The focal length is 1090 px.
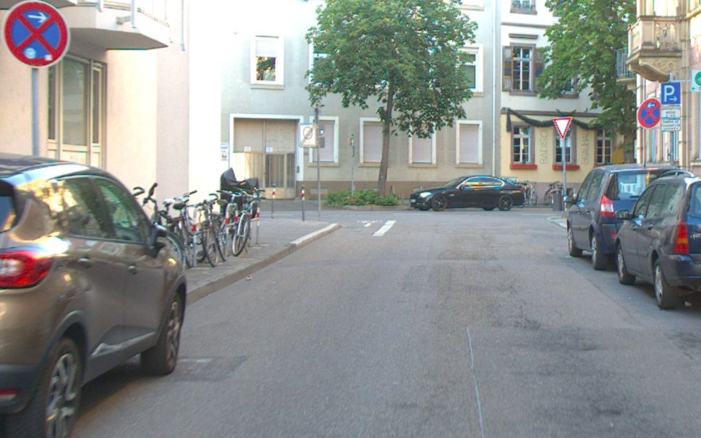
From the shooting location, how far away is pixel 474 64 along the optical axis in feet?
181

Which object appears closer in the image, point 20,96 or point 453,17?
point 20,96

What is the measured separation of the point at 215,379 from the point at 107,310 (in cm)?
189

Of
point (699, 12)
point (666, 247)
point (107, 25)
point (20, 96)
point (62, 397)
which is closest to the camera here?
point (62, 397)

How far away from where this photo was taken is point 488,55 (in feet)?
181

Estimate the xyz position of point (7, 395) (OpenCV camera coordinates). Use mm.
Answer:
(-1708, 840, 5770)

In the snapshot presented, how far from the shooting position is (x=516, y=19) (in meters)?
55.5

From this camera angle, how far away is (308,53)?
172 feet

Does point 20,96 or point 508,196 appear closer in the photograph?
point 20,96

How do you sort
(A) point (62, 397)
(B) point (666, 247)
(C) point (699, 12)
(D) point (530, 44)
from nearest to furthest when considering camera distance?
1. (A) point (62, 397)
2. (B) point (666, 247)
3. (C) point (699, 12)
4. (D) point (530, 44)

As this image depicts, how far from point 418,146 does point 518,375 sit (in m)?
46.4

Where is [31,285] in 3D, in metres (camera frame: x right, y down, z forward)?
(-1.65, 0.32, 5.96)

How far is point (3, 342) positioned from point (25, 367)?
0.53 ft

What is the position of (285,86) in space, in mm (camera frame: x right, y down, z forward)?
(-3015, -5963, 52065)

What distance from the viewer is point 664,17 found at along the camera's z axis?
1073 inches

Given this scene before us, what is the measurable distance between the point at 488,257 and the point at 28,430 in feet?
47.3

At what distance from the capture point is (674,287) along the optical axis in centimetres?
1231

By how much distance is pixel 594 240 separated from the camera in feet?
58.1

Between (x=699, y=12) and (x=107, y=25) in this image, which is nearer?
(x=107, y=25)

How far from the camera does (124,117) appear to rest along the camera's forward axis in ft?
65.8

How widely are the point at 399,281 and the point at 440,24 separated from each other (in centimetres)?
3350

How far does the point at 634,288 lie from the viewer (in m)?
14.3

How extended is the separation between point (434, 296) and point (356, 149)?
1576 inches
